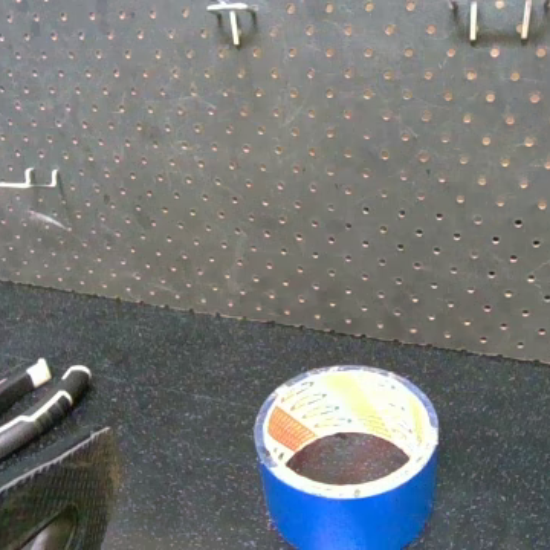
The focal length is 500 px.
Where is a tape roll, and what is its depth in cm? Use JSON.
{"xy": [339, 399], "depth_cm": 29.4}
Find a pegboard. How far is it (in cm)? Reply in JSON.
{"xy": [546, 199], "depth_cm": 32.0}
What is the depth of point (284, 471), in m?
0.23
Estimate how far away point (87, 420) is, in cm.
33.0
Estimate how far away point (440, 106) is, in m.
0.32
